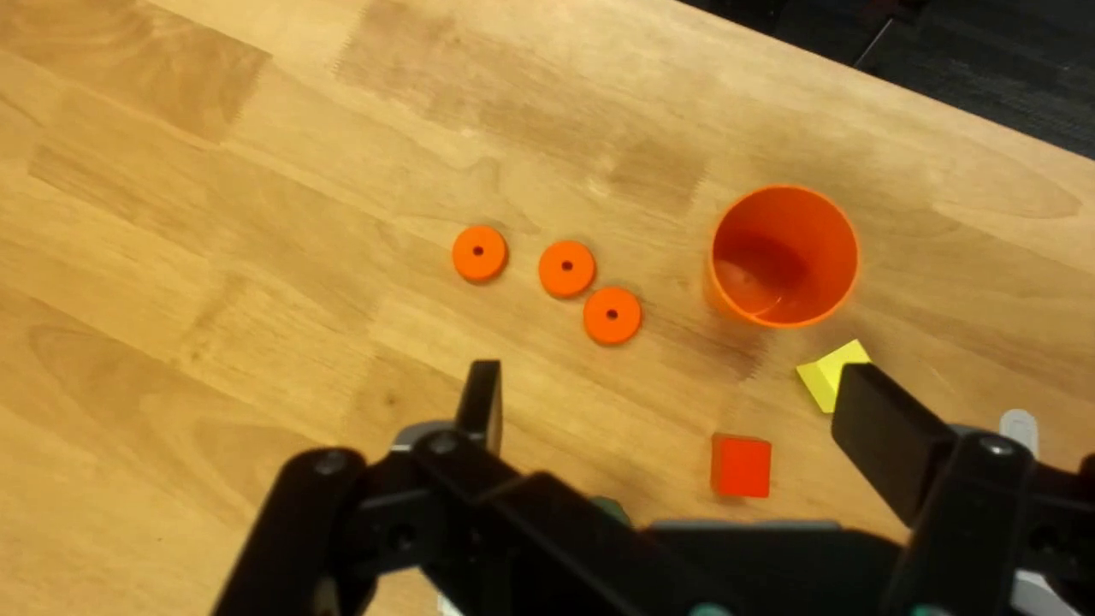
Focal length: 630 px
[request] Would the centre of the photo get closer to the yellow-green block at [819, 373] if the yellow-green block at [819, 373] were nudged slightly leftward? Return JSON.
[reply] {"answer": "yes"}
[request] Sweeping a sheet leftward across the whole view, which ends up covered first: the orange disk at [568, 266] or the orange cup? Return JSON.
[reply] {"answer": "the orange cup"}
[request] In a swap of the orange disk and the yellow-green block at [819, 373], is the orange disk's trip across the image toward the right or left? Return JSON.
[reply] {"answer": "right"}
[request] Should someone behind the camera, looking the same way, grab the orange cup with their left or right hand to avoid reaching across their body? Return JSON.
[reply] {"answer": "right"}
